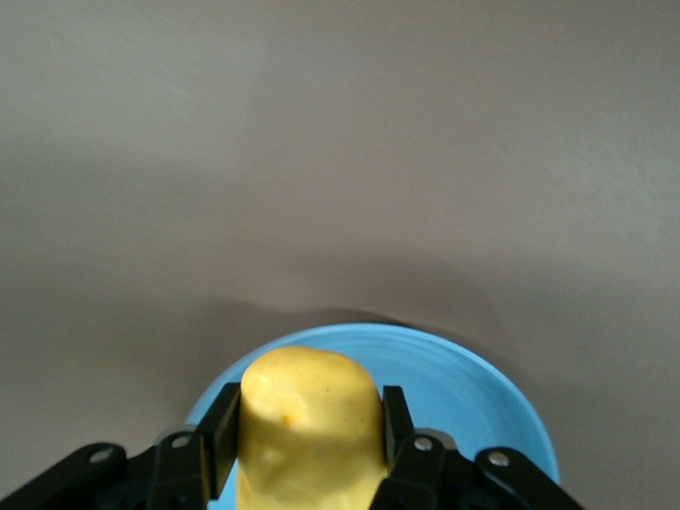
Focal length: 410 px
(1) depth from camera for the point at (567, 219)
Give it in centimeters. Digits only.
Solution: 20.8
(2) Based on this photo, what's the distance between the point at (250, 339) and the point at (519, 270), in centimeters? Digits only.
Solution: 14.7
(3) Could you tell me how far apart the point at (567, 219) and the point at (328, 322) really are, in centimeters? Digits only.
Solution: 13.4
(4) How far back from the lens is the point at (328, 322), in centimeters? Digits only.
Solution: 22.1
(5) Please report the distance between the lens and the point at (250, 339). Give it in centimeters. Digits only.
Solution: 22.3
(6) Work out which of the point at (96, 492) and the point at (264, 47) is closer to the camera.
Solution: point at (96, 492)
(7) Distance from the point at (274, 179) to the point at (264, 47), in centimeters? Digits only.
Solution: 6.3
